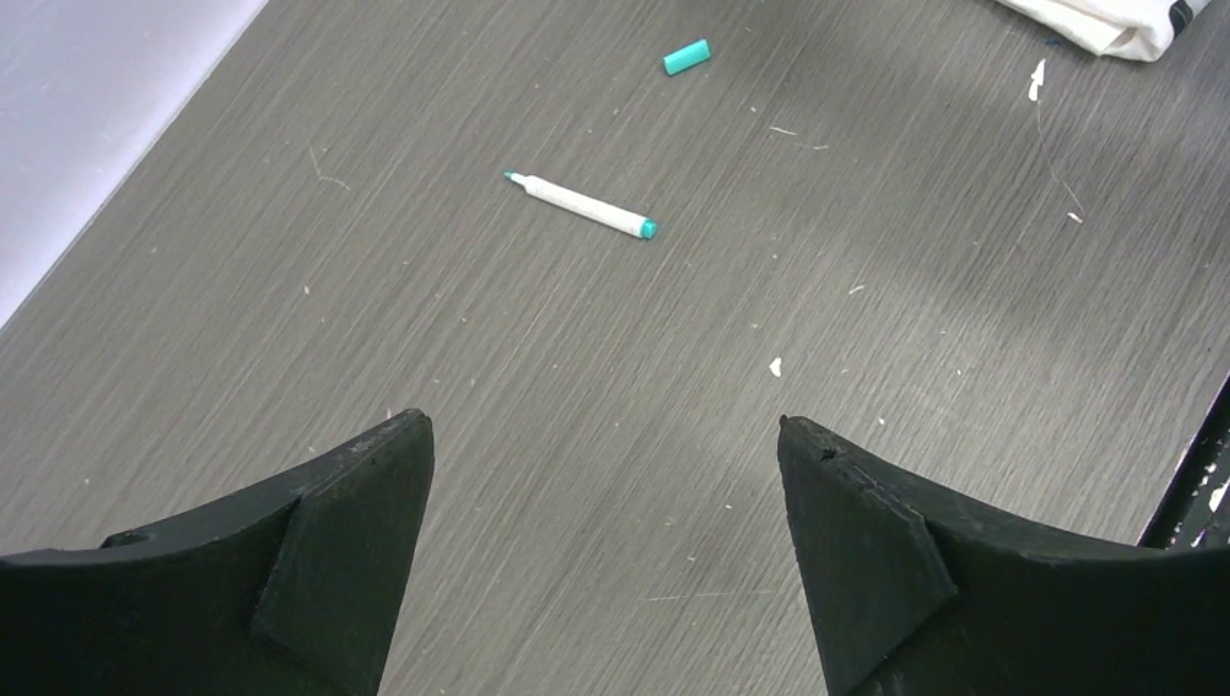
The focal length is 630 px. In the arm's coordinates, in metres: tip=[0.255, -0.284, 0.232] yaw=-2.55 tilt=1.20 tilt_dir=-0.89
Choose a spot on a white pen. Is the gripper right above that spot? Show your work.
White pen: at (591, 209)
Going straight down, the gripper lands at: (691, 501)
Offset right in the picture ≈ -0.055 m
Offset up in the picture ≈ 0.179 m
Picture right, in the arm's axes = (cos(yaw), sin(yaw)) = (cos(-2.55), sin(-2.55)) = (-0.830, -0.558)
Picture up, in the arm's axes = (-sin(yaw), cos(yaw)) = (0.558, -0.830)
Move = offset right × picture right + offset up × picture up = -0.055 × (-0.830, -0.558) + 0.179 × (0.558, -0.830) = (0.146, -0.118) m
Target = tip + move = (0.255, -0.284) + (0.146, -0.118) = (0.401, -0.402) m
Distance to move = √(0.146² + (-0.118)²) = 0.188 m
Lined up (within 0.02 m)? 0.188 ≥ 0.02, so no
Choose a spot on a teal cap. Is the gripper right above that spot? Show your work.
Teal cap: at (689, 57)
Going straight down, the gripper lands at: (691, 501)
Offset right in the picture ≈ 0.012 m
Offset up in the picture ≈ 0.283 m
Picture right, in the arm's axes = (cos(yaw), sin(yaw)) = (cos(-2.55), sin(-2.55)) = (-0.830, -0.558)
Picture up, in the arm's axes = (-sin(yaw), cos(yaw)) = (0.558, -0.830)
Move = offset right × picture right + offset up × picture up = 0.012 × (-0.830, -0.558) + 0.283 × (0.558, -0.830) = (0.148, -0.242) m
Target = tip + move = (0.255, -0.284) + (0.148, -0.242) = (0.403, -0.526) m
Distance to move = √(0.148² + (-0.242)²) = 0.284 m
Lined up (within 0.02 m)? 0.284 ≥ 0.02, so no
